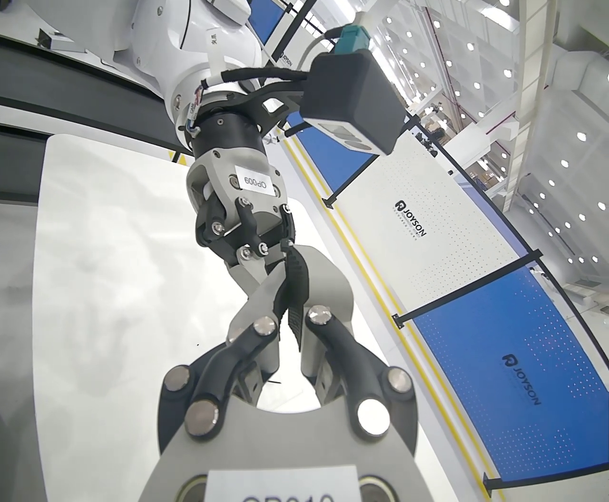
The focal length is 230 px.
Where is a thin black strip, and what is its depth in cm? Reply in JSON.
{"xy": [534, 255], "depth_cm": 129.2}
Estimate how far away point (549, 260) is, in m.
5.034
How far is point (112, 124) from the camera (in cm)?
66.0
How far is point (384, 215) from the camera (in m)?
1.702
